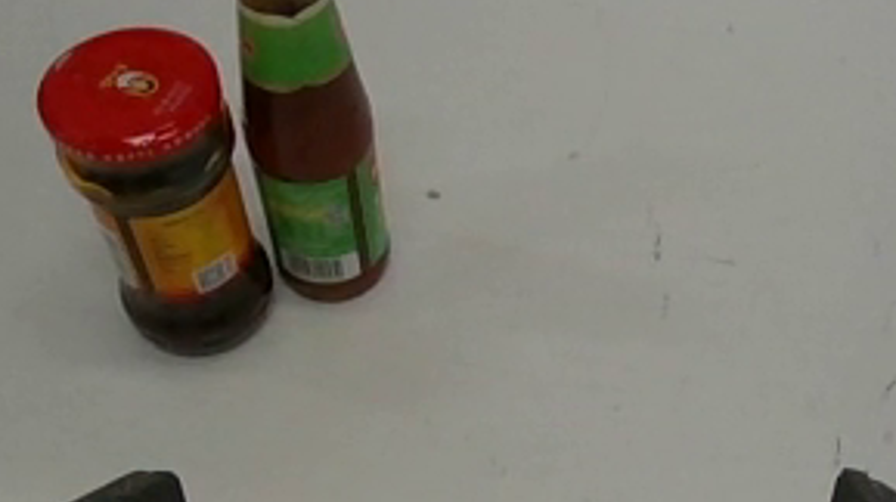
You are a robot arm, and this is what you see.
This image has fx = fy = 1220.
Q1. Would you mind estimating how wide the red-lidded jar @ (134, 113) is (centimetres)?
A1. Somewhere near 5.5 centimetres.

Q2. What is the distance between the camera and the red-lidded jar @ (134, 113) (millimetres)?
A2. Its depth is about 434 millimetres.

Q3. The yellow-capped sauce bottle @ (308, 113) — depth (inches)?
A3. 18.3 inches, roughly.

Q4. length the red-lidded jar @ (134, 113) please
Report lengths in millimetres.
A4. It comes to about 139 millimetres.

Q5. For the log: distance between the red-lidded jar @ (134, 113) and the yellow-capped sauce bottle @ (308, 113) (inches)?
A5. That's roughly 2.5 inches.

